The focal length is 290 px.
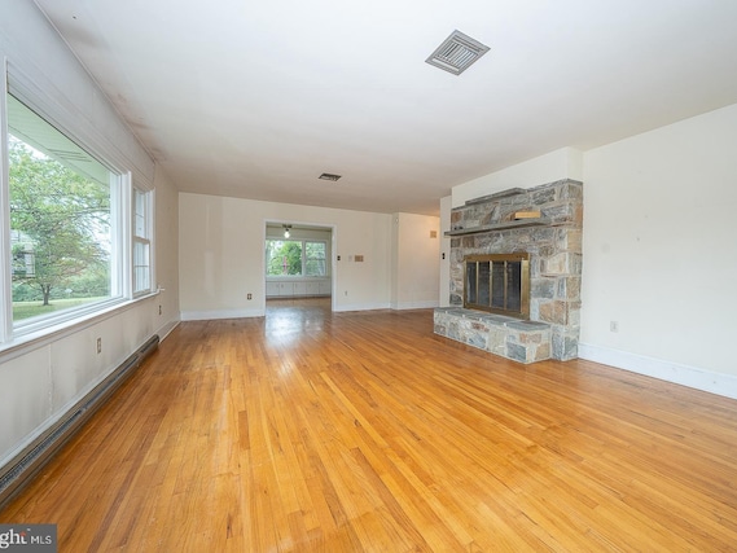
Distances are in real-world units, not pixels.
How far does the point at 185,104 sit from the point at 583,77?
3.15 metres

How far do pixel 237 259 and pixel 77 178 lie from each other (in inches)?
156

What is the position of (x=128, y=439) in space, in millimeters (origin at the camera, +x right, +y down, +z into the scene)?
(-1471, 1009, 1886)

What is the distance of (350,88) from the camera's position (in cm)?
227

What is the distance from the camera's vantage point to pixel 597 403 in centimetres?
228

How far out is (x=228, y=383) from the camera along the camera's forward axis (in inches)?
108

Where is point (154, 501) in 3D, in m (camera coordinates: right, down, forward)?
(-0.96, 1.02, 1.38)

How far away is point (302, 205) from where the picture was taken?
657cm

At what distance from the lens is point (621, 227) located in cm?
309

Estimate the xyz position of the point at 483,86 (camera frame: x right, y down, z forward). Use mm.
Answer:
(878, -1436, 2170)

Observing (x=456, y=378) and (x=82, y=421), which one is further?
(x=456, y=378)

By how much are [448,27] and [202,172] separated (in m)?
4.09

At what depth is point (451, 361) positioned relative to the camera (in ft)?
10.9

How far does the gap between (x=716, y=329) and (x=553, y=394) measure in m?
1.58

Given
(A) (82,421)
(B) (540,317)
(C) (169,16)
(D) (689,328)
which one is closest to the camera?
(C) (169,16)

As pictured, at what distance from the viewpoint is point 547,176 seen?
348cm

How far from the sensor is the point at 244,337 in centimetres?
453

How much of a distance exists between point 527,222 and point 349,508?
3.36 metres

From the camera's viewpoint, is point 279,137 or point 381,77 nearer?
point 381,77

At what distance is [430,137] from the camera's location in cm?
309

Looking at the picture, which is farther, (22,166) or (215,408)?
(215,408)

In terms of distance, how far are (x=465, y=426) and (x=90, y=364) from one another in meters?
2.82

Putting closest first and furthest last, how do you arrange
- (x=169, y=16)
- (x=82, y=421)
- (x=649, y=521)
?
(x=649, y=521)
(x=169, y=16)
(x=82, y=421)
